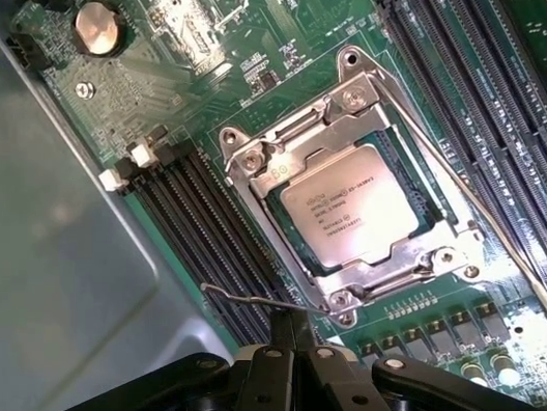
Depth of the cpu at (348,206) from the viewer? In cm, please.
About 15.8 centimetres.
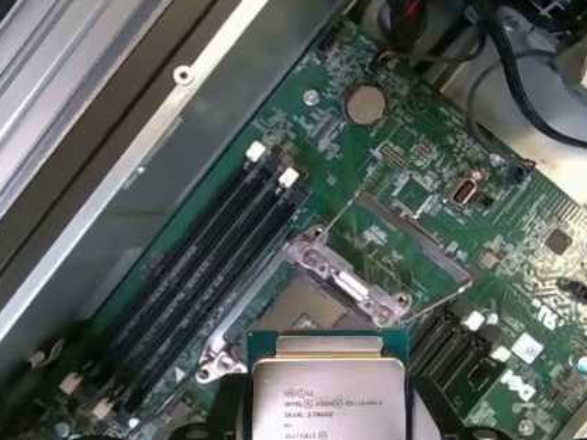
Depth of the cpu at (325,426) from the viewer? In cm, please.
About 13.5 centimetres.
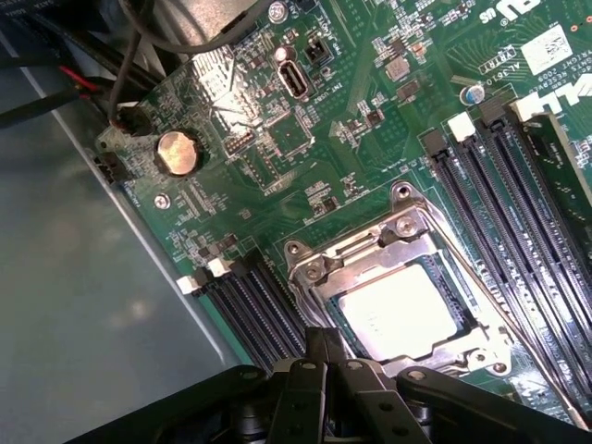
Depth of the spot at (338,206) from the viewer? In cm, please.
About 16.3 centimetres.
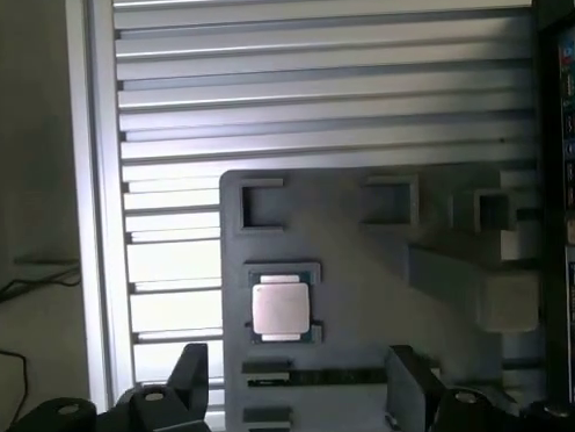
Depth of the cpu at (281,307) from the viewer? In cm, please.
About 33.3 centimetres.
